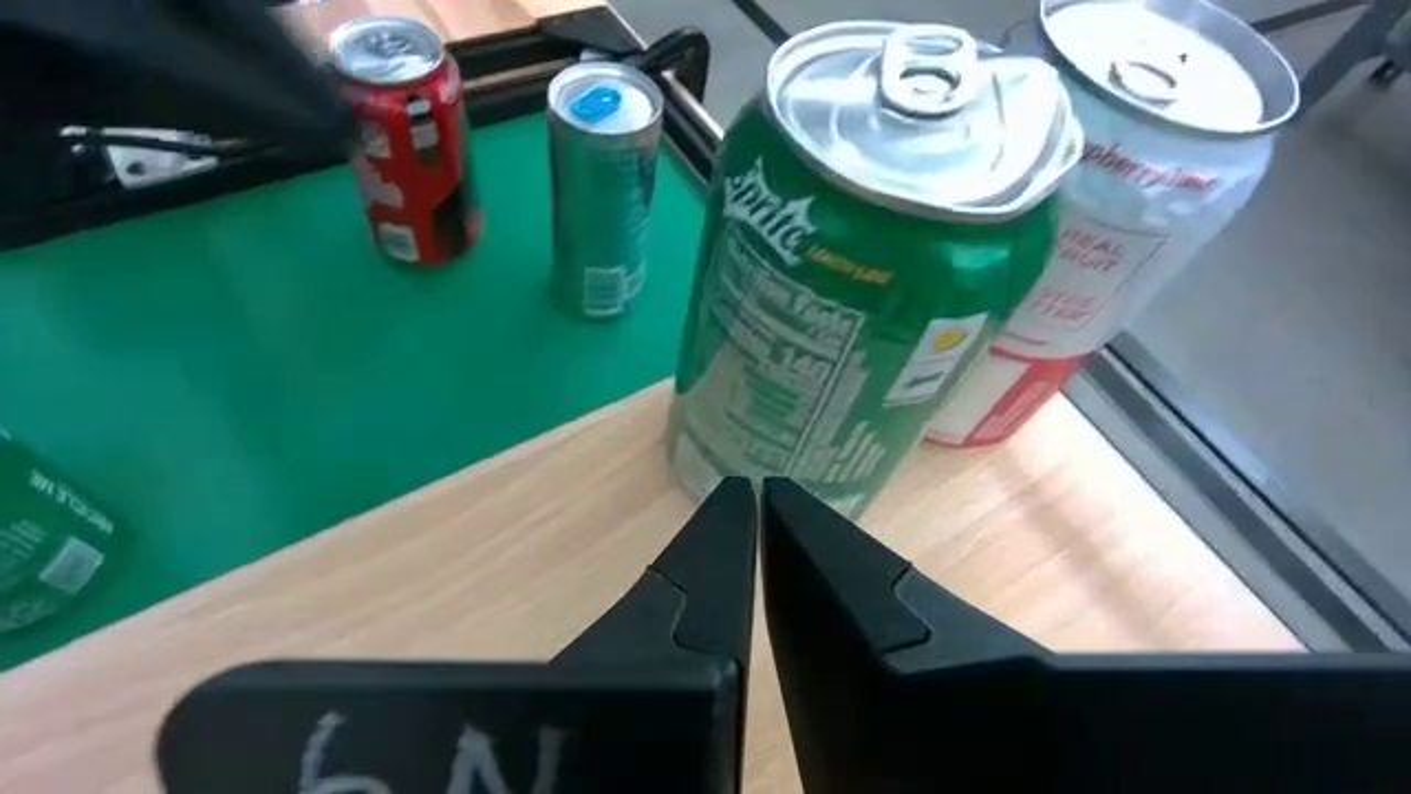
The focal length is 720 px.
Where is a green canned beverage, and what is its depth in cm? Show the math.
Position in the image: (849, 287)
Endpoints: (701, 238), (1021, 298)
Size in the image = √((1021 − 701)² + (298 − 238)²) = 326 px
Physical size ≈ 5.7 cm
Depth = focal length × physical size / size in the image = 720 × 5.7 / 326 = 12.6 cm
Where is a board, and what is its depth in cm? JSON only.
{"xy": [442, 596], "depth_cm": 19.3}
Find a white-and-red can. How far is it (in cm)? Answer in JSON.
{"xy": [1114, 243], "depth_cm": 14.8}
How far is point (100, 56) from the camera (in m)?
0.121
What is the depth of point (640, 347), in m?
0.411
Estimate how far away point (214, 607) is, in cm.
18.1
